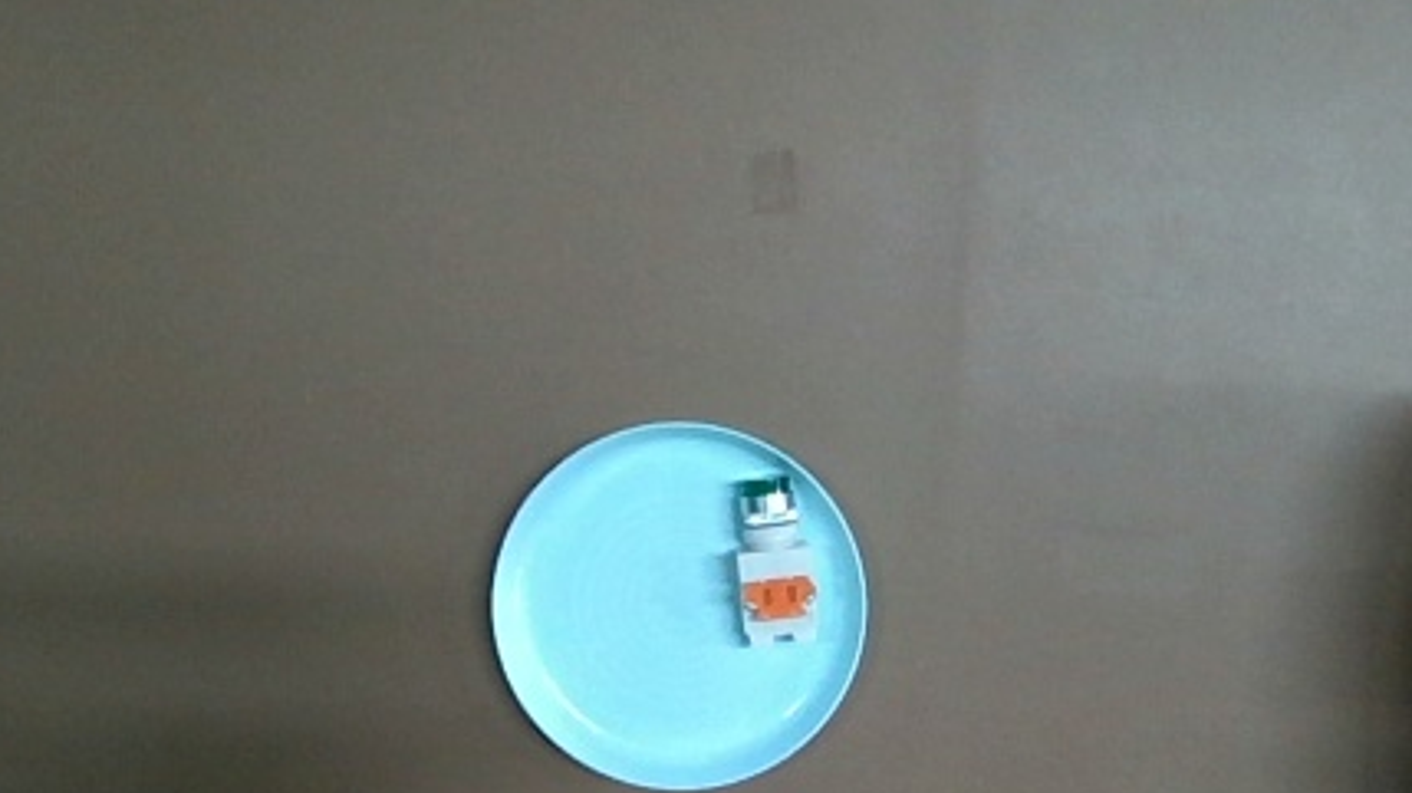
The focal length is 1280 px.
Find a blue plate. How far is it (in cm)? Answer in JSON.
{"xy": [627, 653], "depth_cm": 64.4}
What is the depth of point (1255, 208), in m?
0.630
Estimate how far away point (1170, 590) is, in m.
0.650
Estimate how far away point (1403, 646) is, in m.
0.655
